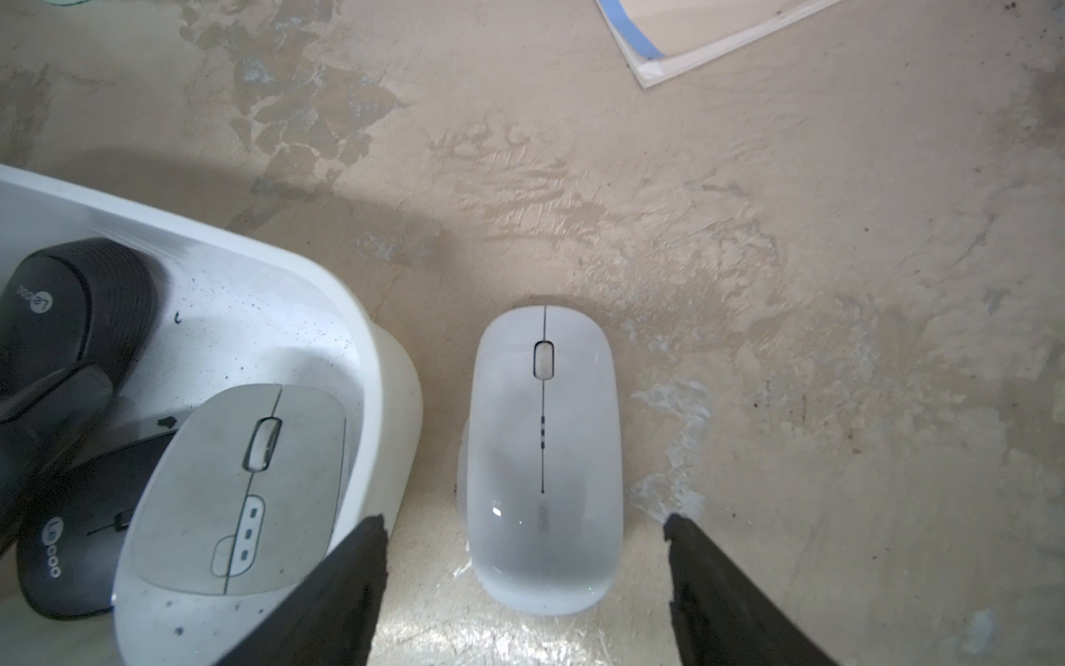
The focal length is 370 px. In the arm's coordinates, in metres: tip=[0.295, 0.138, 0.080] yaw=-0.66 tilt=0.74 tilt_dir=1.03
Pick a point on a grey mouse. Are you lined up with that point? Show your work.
Grey mouse: at (242, 490)
Going straight down, the gripper lands at: (538, 516)
Error right in the picture ≈ -0.103 m
Error up in the picture ≈ 0.007 m
Picture right, in the arm's axes = (cos(yaw), sin(yaw)) = (cos(-0.66), sin(-0.66)) = (0.790, -0.613)
Picture up, in the arm's axes = (-sin(yaw), cos(yaw)) = (0.613, 0.790)
Move = error right · picture right + error up · picture up = -0.103 · (0.790, -0.613) + 0.007 · (0.613, 0.790) = (-0.077, 0.069) m
New position = tip + move = (0.295, 0.138) + (-0.077, 0.069) = (0.218, 0.207) m
Length of the move = √((-0.077)² + 0.069²) = 0.103 m
Lined up (within 0.02 m)? 0.103 ≥ 0.02, so no
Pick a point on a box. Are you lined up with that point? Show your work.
Box: at (391, 404)
Going straight down, the gripper lands at: (538, 516)
Error right in the picture ≈ -0.045 m
Error up in the picture ≈ 0.033 m
Picture right, in the arm's axes = (cos(yaw), sin(yaw)) = (cos(-0.66), sin(-0.66)) = (0.790, -0.613)
Picture up, in the arm's axes = (-sin(yaw), cos(yaw)) = (0.613, 0.790)
Move = error right · picture right + error up · picture up = -0.045 · (0.790, -0.613) + 0.033 · (0.613, 0.790) = (-0.015, 0.054) m
New position = tip + move = (0.295, 0.138) + (-0.015, 0.054) = (0.280, 0.192) m
Length of the move = √((-0.015)² + 0.054²) = 0.056 m
Lined up (within 0.02 m)? 0.056 ≥ 0.02, so no
